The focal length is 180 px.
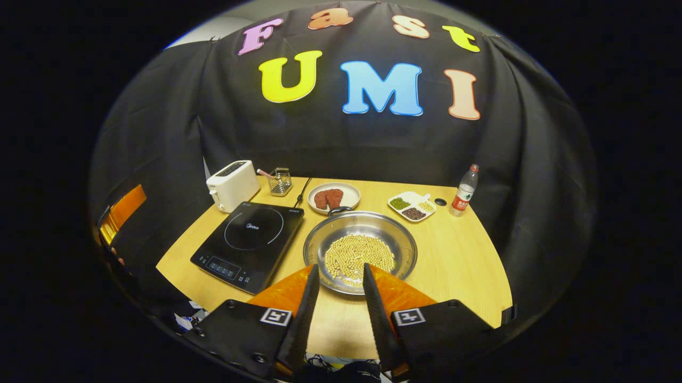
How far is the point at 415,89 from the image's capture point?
524 mm

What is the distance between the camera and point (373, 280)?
0.366ft

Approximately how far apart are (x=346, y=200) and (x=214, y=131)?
3.029 ft

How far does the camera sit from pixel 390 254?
0.414 m

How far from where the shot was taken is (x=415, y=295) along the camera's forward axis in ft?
0.280

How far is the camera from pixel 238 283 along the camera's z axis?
0.290 metres

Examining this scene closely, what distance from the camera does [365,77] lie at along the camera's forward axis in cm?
53.3

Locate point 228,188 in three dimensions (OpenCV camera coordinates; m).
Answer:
(-0.440, -0.031, 0.554)

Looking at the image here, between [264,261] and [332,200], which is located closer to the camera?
[264,261]

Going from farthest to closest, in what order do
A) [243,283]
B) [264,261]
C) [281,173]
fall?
[281,173]
[264,261]
[243,283]

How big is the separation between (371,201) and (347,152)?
28.6 centimetres

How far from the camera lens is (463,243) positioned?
42.2 centimetres

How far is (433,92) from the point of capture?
20.09 inches

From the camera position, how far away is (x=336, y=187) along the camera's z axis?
0.739 meters

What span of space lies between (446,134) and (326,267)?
753 mm

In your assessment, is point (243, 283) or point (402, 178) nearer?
point (243, 283)

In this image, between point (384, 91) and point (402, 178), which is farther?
point (402, 178)

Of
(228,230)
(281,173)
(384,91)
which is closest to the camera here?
(228,230)

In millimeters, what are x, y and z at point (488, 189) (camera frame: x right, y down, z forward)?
(784, -37, 662)

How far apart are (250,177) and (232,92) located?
569 millimetres

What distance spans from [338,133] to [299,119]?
0.647 feet

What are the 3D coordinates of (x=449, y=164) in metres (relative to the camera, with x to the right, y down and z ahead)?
(0.514, -0.172, 0.689)

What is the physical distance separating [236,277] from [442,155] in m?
0.917
